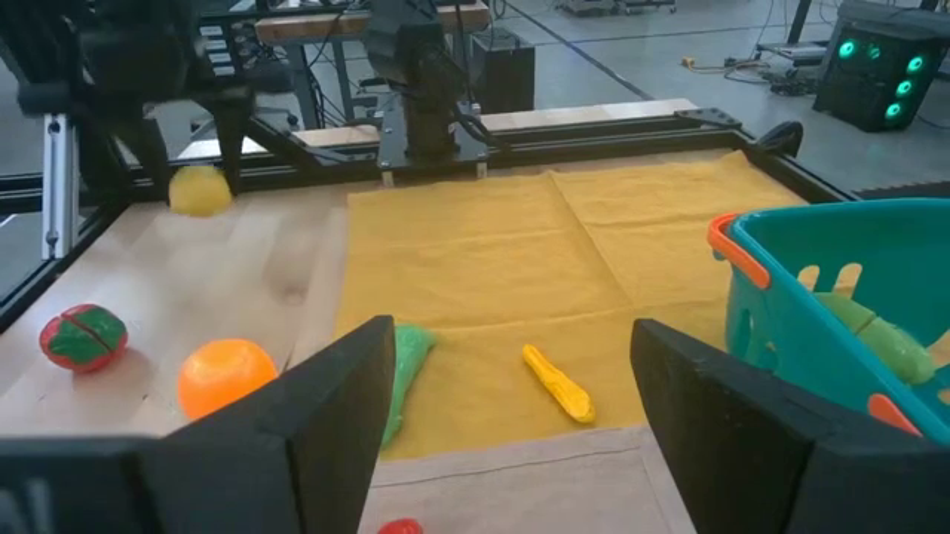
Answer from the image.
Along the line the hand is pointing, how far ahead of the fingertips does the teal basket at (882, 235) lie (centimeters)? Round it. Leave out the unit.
18
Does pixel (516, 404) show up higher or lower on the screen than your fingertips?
lower
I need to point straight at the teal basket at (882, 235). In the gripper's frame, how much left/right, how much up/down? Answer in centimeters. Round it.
right: 24, down: 3
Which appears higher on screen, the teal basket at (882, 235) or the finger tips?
the teal basket at (882, 235)
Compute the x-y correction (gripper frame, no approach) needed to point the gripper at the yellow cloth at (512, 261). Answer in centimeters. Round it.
right: 2, down: 9
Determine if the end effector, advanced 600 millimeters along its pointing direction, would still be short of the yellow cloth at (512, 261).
no
